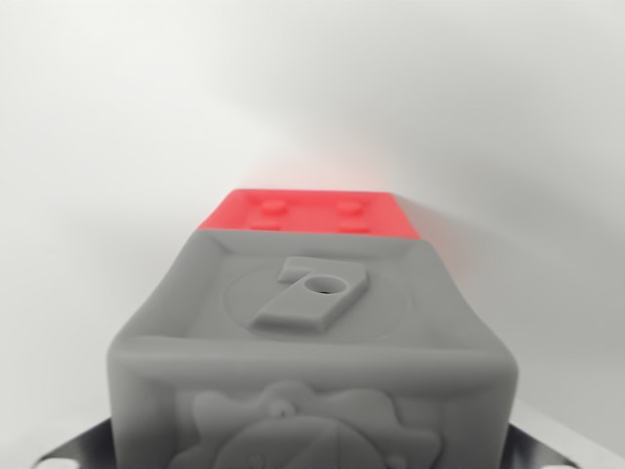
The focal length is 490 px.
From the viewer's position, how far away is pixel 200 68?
0.506 ft

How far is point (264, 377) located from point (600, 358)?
15.8 centimetres

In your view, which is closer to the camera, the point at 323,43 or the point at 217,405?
the point at 217,405

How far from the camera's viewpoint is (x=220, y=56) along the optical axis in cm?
15.3

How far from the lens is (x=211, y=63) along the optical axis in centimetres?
15.4

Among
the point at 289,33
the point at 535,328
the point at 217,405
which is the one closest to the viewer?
the point at 217,405

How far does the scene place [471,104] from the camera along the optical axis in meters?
0.157

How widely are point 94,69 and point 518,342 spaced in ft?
0.555

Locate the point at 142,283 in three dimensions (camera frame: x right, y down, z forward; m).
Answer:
(-0.062, 0.017, 0.174)

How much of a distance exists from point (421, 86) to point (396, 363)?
0.358ft

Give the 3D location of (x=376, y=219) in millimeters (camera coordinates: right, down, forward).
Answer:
(16, -5, 141)

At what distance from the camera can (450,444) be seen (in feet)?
0.244

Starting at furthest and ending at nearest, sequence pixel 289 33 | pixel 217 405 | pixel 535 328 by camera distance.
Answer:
pixel 535 328 > pixel 289 33 > pixel 217 405

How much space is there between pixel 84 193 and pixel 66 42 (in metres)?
0.047

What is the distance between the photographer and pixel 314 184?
164 mm

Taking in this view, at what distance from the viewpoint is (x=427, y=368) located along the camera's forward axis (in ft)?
0.230

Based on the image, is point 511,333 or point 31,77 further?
point 511,333

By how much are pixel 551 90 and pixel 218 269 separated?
12.1cm

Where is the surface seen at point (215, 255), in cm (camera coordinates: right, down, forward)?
(-2.1, 0.4, 10.0)

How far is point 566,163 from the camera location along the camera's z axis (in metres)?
0.161

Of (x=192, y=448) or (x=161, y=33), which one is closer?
(x=192, y=448)

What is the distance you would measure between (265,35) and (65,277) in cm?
10.6

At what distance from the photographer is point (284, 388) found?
6.9 cm
